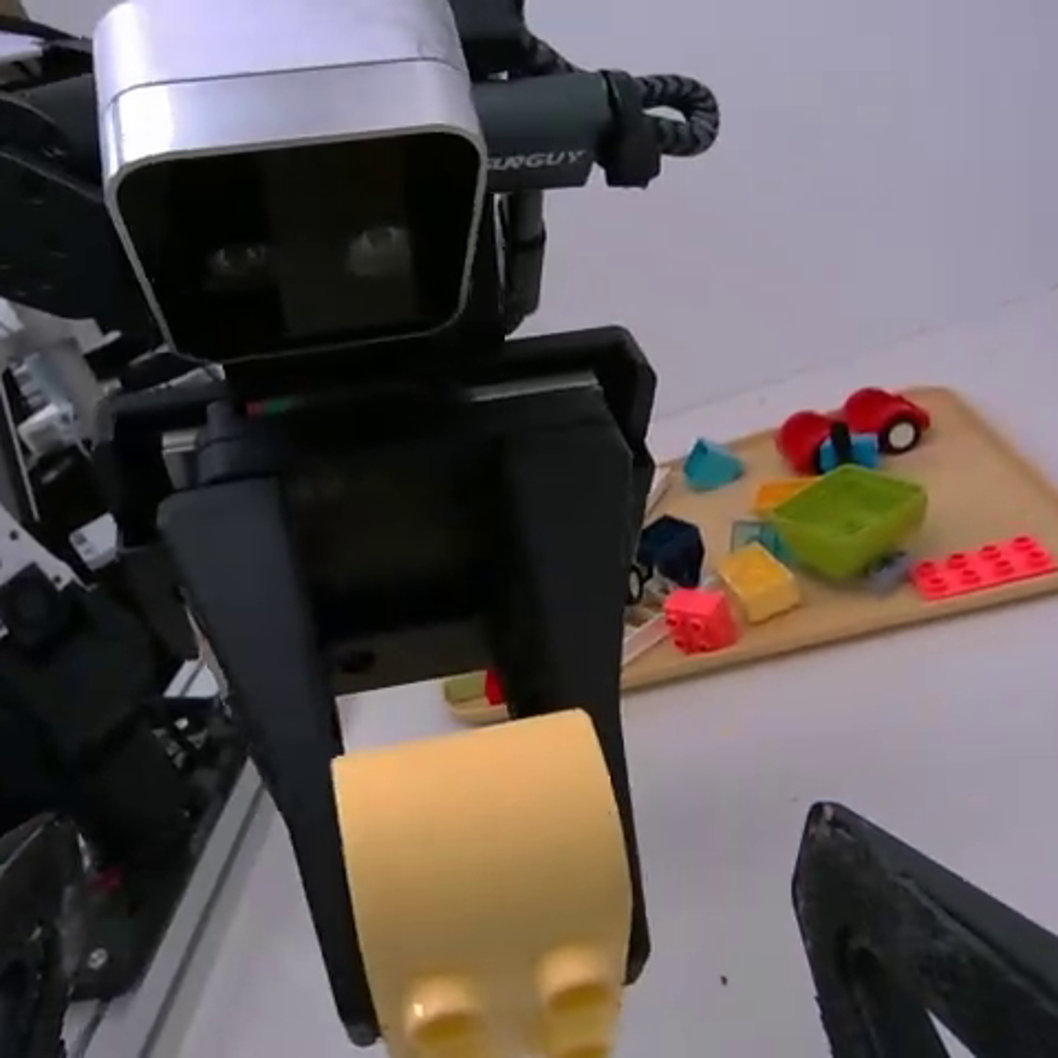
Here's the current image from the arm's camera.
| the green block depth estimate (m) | 0.509 |
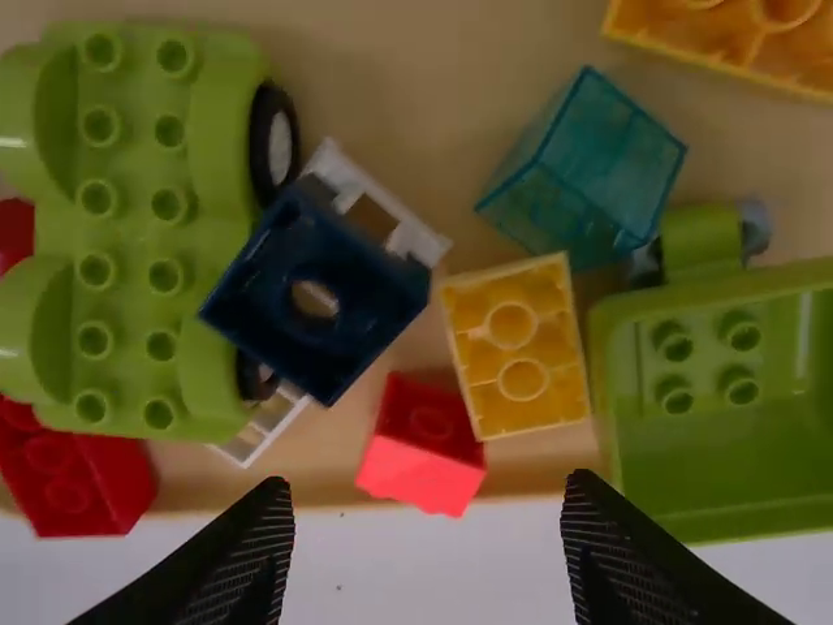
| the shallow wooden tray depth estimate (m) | 0.126 |
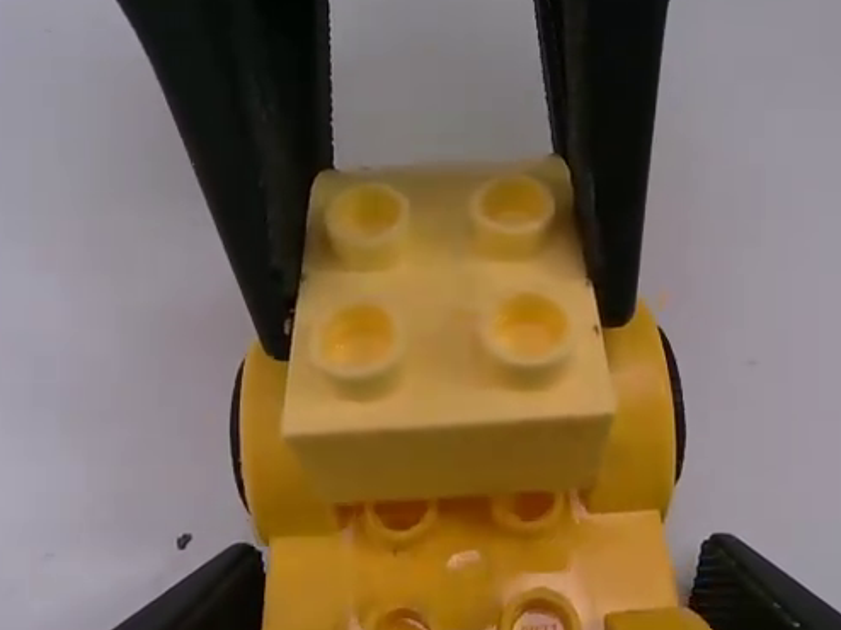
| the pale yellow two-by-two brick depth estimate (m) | 0.073 |
